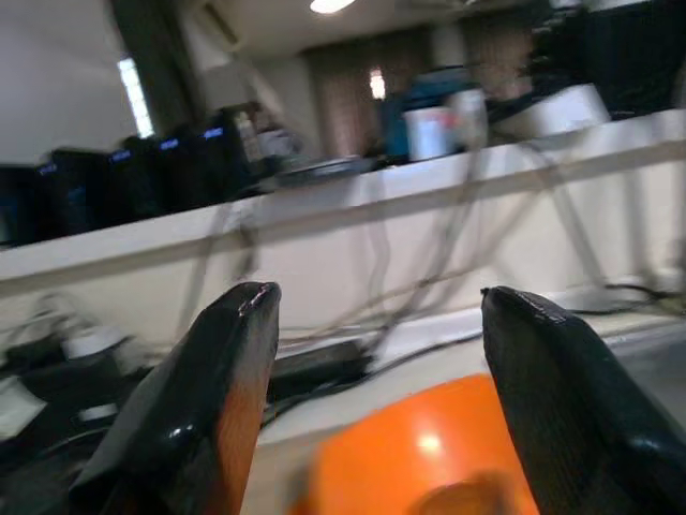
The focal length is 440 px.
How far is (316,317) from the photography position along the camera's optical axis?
1.927ft

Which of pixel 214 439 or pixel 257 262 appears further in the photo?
pixel 257 262

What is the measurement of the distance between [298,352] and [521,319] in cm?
51.1

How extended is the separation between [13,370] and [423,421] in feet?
1.468

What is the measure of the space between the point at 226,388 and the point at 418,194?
51.1 centimetres

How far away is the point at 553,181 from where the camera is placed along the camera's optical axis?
0.547m

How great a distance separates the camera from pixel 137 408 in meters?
0.060

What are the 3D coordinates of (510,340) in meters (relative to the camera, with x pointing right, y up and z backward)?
(0.034, -0.015, -0.088)

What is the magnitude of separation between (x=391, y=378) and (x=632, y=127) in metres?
0.418

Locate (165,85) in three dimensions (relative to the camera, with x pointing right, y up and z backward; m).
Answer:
(-0.333, 0.337, -0.790)

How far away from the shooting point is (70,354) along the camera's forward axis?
1.648 ft

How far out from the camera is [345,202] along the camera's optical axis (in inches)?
20.94

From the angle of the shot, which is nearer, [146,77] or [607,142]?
[607,142]

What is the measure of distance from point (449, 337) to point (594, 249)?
22.5cm

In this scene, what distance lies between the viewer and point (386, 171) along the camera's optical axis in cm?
51.9

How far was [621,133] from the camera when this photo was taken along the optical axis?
0.509m

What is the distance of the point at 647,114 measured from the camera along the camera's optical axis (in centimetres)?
51.0

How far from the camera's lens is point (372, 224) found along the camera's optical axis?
0.560m

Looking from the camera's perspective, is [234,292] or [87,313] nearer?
[234,292]

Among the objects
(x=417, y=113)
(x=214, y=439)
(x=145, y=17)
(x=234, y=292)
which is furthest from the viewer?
(x=145, y=17)

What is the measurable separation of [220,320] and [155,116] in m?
0.850

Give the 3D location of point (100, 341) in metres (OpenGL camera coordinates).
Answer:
(-0.291, -0.088, -0.510)

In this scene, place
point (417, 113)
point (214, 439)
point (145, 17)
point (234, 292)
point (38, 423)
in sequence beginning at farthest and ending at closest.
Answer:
1. point (145, 17)
2. point (417, 113)
3. point (38, 423)
4. point (234, 292)
5. point (214, 439)
